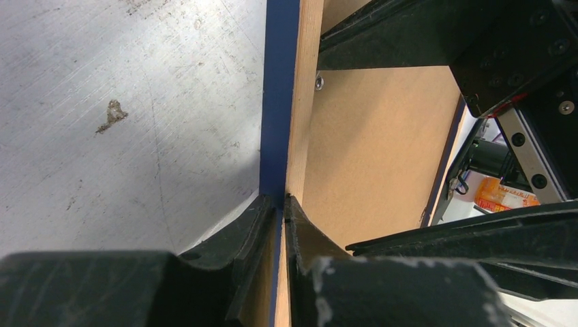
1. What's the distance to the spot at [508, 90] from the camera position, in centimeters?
12.8 cm
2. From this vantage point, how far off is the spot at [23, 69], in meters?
0.076 m
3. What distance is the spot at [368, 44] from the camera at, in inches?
5.1 in
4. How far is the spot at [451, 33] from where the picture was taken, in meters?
0.132 m
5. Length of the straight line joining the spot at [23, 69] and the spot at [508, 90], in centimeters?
17.4 cm
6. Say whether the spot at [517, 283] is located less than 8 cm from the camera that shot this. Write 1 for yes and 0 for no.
0
